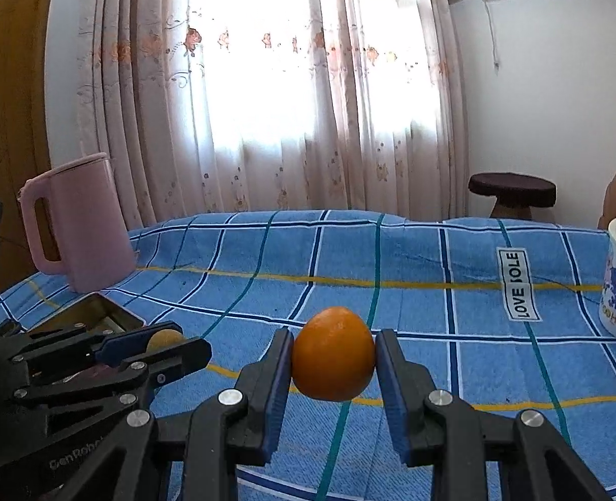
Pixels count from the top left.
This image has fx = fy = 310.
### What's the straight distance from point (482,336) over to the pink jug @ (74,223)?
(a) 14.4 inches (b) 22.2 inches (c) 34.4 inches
b

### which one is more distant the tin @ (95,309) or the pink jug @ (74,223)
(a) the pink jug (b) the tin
a

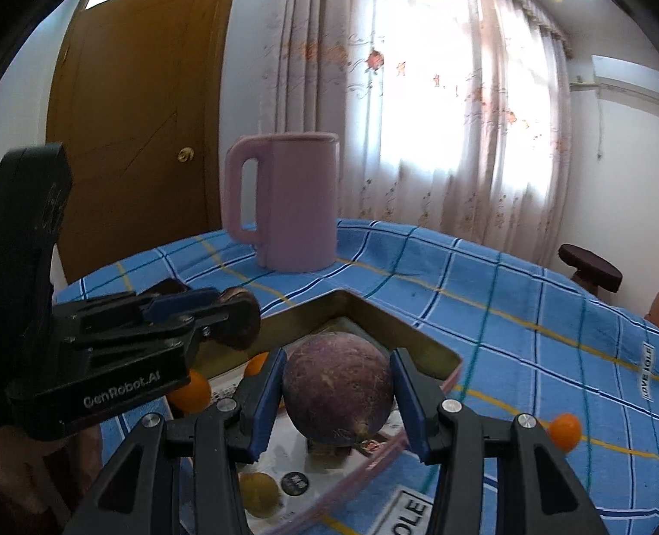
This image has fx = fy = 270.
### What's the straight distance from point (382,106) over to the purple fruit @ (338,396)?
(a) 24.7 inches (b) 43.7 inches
b

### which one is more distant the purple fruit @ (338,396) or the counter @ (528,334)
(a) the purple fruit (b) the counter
b

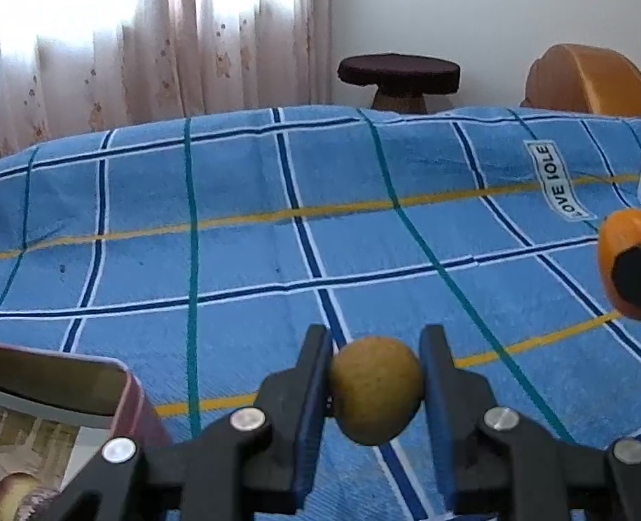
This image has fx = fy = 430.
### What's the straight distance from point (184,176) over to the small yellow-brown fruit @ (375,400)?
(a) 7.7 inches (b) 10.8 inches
b

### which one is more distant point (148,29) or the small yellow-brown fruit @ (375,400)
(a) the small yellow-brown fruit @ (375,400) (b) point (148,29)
b

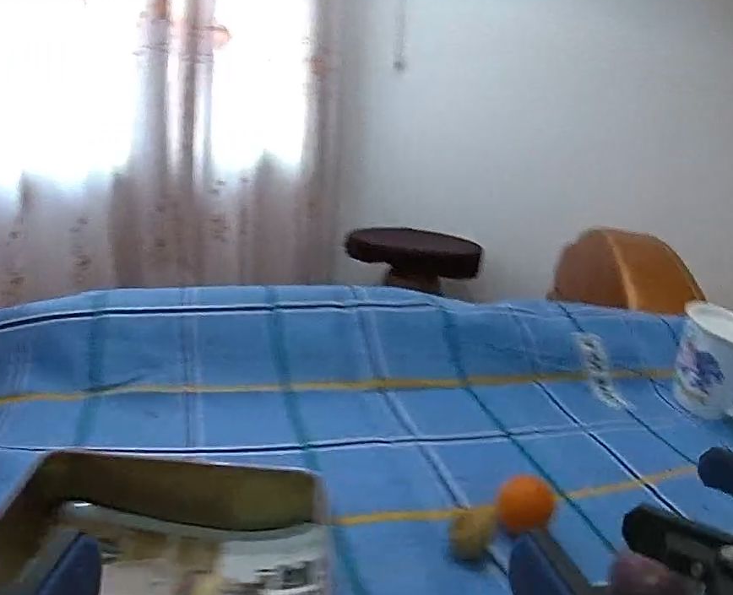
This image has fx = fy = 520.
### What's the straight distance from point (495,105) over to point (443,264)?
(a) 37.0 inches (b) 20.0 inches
a

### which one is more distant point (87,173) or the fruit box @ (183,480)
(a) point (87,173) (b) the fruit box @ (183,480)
a

